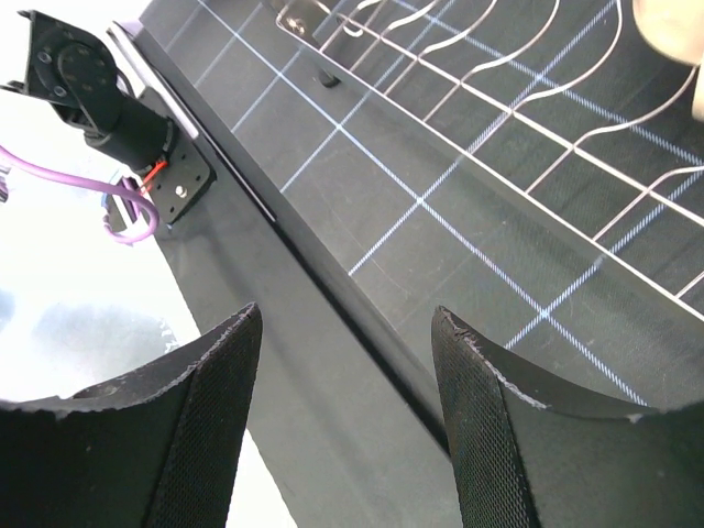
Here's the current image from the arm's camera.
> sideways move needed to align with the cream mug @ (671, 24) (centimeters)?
Right by 13.6 centimeters
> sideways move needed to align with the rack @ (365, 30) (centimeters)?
Right by 1.1 centimeters
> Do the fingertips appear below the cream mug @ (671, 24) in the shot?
Yes
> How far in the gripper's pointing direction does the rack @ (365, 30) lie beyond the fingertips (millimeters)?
298 millimeters
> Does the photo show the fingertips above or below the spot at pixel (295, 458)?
Above
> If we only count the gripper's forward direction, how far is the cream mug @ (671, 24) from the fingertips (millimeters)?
111 millimeters
